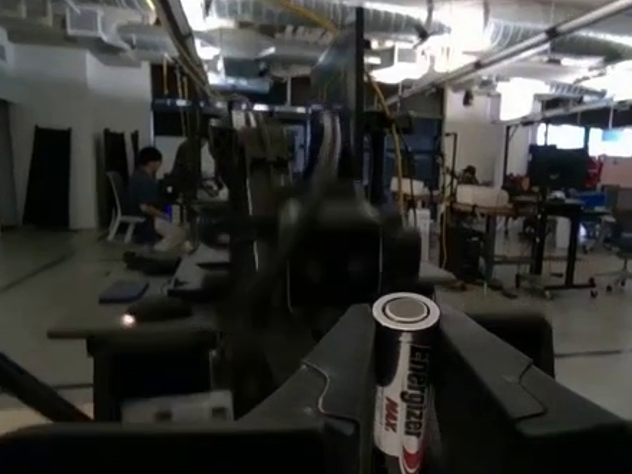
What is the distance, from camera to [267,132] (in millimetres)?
425

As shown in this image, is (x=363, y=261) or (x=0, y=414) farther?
(x=0, y=414)

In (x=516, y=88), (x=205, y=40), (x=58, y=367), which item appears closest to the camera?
(x=58, y=367)

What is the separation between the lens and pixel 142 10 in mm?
4423

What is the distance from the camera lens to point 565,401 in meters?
0.06

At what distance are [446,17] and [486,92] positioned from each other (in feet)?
5.02

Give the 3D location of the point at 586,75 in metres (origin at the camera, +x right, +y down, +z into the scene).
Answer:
(3.259, -1.953, 5.369)

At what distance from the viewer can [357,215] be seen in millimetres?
208

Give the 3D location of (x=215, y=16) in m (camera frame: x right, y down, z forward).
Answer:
(-0.912, -2.022, 4.379)

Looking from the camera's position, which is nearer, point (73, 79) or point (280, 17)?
point (280, 17)

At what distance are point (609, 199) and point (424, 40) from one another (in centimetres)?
259.7

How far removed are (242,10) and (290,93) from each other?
111.7 centimetres

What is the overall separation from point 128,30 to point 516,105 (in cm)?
437.7

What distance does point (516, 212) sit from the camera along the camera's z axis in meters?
4.61

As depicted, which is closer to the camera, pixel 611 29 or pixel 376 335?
pixel 376 335

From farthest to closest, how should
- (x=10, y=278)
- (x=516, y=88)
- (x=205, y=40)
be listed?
(x=516, y=88)
(x=205, y=40)
(x=10, y=278)

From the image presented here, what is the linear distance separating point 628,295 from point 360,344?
527.5 centimetres

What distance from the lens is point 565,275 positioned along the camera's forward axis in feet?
15.08

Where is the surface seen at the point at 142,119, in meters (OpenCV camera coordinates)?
(-2.059, -1.401, 5.757)

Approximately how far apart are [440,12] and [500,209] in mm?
1988

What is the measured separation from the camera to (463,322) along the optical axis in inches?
3.58

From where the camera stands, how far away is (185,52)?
443.5 centimetres

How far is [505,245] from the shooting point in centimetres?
528.3
